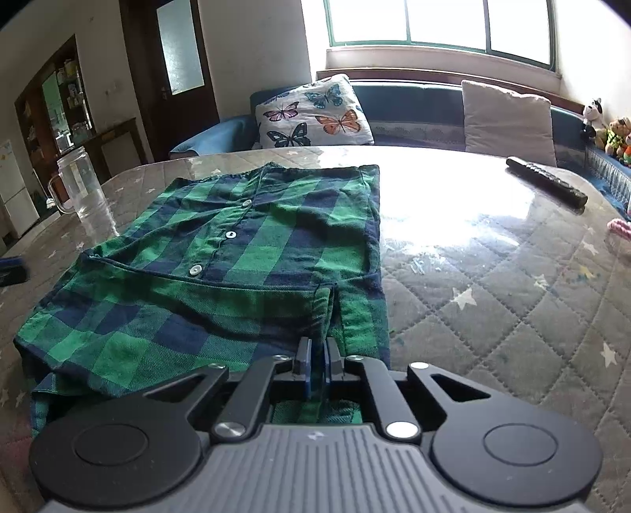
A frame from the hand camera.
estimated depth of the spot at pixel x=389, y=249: 266mm
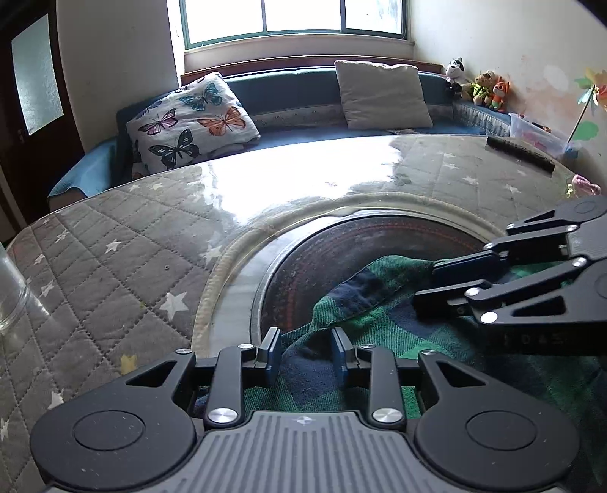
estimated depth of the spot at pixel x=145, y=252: 251mm
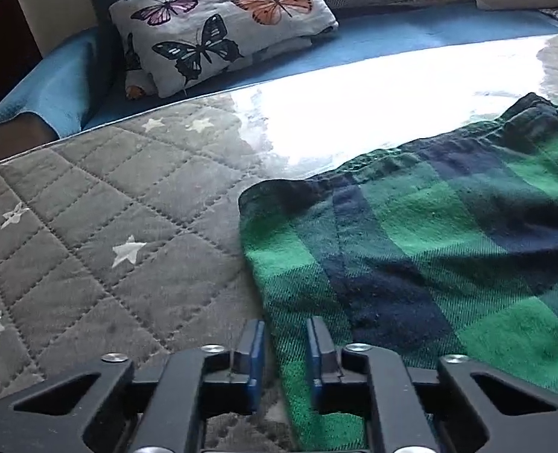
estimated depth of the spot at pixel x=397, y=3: 1489mm
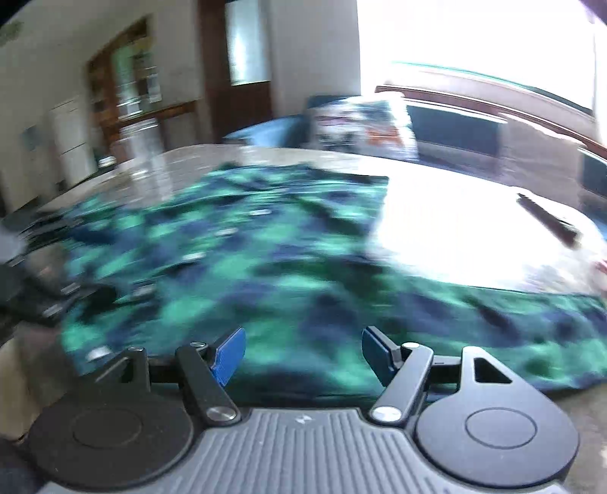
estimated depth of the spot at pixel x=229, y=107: 2571mm
